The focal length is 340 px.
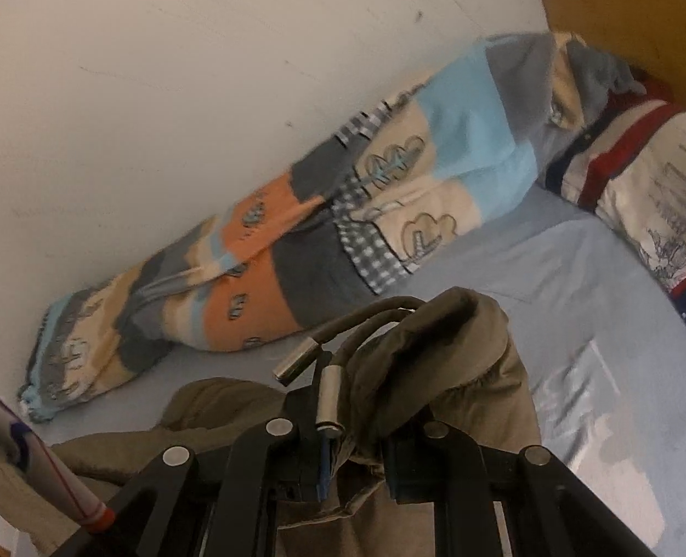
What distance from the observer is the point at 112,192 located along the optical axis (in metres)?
0.843

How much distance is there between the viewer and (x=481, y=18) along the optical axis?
2.165ft

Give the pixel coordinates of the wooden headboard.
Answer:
(658, 0)

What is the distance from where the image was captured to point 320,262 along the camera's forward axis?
1.620 ft

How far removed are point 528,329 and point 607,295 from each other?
0.115 metres

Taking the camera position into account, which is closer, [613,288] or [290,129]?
[613,288]

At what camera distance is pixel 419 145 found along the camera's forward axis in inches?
18.65

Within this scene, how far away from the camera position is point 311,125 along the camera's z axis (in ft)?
2.701

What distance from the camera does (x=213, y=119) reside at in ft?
2.509

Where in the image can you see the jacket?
(466, 367)

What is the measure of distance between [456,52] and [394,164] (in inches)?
21.34

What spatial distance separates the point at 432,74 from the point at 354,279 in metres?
0.367

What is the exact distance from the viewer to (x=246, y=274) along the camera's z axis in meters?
0.551

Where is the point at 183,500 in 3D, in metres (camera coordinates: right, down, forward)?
(-0.035, 0.048, 0.054)

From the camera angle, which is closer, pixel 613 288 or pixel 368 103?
pixel 613 288

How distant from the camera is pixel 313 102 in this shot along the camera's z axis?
78.3 cm

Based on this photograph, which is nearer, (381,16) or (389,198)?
(389,198)

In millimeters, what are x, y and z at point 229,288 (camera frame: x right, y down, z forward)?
(-194, 17, 551)

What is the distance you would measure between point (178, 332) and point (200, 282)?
10.2cm
